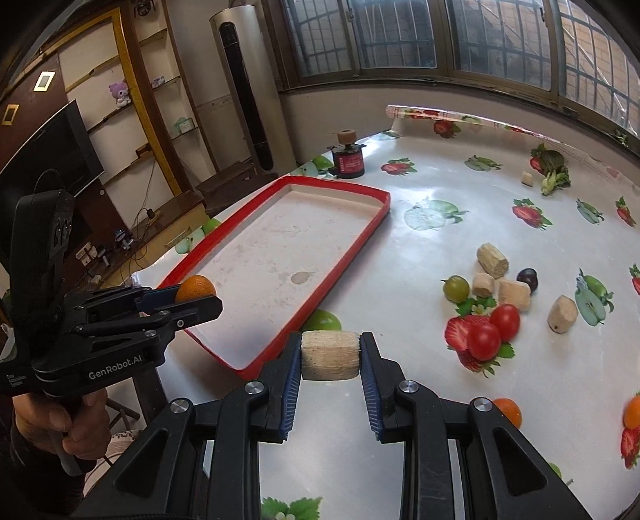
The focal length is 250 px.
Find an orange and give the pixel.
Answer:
[508,411]

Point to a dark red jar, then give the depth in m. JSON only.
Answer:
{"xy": [349, 160], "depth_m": 0.438}

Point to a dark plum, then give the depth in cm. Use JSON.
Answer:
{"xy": [528, 277], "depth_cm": 19.9}

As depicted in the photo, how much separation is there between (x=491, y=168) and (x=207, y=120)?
7.027 feet

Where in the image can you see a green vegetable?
(554,175)

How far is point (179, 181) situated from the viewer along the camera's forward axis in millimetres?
1801

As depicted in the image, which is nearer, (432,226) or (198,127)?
(432,226)

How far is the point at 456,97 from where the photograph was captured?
0.987 metres

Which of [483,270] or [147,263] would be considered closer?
[483,270]

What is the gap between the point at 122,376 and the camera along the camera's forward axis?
0.094 meters

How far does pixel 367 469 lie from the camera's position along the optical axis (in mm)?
136

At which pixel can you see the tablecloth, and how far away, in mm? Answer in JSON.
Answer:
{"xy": [404, 287], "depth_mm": 254}

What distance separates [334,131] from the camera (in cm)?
178.3

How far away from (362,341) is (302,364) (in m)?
0.030

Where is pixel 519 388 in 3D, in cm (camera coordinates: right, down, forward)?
(17.2, 10.9, 14.4)

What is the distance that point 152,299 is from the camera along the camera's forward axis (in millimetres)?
172

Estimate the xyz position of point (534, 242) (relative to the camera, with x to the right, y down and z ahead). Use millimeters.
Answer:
(296, -30, 254)

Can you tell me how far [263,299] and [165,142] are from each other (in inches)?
77.20

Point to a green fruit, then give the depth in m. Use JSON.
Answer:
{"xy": [456, 287], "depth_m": 0.216}

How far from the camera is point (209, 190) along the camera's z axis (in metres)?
1.412

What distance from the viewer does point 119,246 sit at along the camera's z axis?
1.447 metres

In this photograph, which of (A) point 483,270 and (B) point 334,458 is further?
(A) point 483,270

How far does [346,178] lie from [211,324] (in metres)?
0.351
